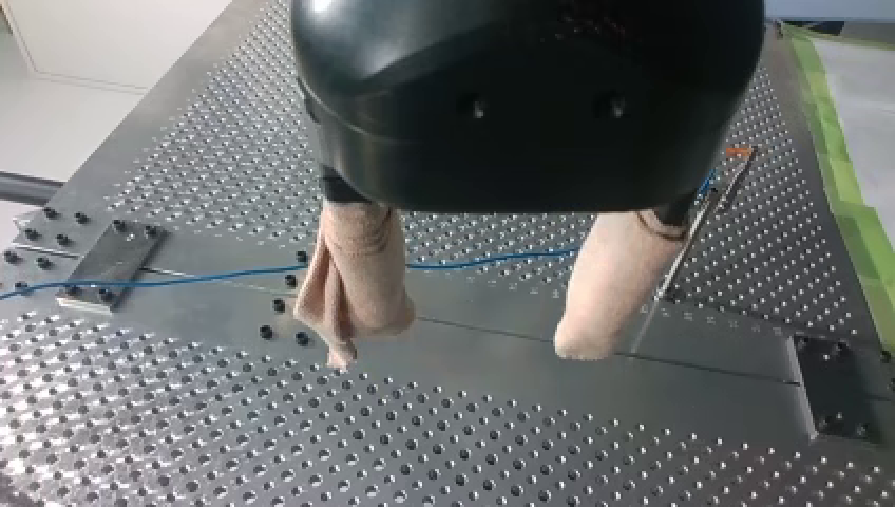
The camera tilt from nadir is 45°.
